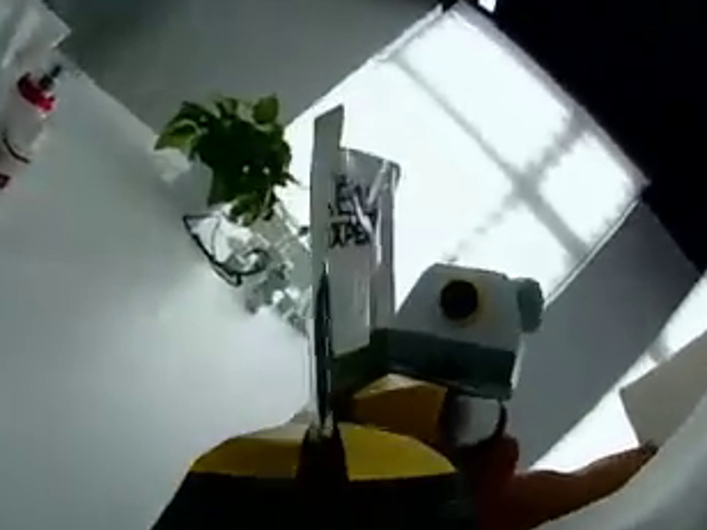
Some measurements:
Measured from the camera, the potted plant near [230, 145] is 1162 millimeters away.
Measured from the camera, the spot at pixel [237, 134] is 1168 millimeters away.
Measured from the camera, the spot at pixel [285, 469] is 90 millimeters away.
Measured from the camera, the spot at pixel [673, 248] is 2539 millimeters away.
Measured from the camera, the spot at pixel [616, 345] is 2478 millimeters away.
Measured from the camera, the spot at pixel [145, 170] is 1114 millimeters away.
